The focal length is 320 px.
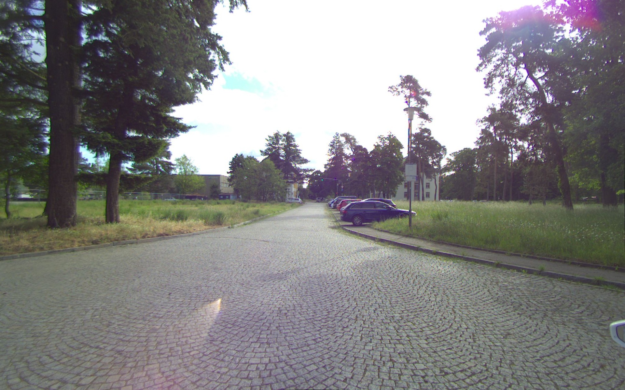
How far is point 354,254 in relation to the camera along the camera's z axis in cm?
886

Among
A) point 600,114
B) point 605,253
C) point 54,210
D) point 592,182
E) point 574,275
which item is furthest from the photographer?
point 592,182

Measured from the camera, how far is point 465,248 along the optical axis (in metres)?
10.1

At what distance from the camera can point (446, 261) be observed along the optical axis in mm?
8201

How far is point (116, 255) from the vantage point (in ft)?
27.3

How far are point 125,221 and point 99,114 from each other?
488 cm

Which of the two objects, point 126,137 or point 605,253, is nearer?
point 605,253

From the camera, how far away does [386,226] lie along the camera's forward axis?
15031 millimetres

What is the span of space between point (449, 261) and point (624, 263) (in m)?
3.75

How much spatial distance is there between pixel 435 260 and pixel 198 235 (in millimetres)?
9262

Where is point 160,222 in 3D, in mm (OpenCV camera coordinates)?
(-6878, 1084, 14277)

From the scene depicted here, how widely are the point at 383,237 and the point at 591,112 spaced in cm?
1376

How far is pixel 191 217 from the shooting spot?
763 inches

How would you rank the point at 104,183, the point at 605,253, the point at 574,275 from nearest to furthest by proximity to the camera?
the point at 574,275 → the point at 605,253 → the point at 104,183

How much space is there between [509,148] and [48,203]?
260 ft

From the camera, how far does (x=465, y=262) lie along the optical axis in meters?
8.15

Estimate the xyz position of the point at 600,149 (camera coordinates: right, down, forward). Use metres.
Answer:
(26.88, -4.34, 30.12)

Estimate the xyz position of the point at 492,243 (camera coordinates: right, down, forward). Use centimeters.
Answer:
(551, 137, 996)

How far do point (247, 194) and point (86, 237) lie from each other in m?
63.4

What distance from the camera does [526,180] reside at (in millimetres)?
30708

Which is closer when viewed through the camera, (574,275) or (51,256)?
(574,275)

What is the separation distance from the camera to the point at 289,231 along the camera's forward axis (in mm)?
14280

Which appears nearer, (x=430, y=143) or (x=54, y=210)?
(x=54, y=210)
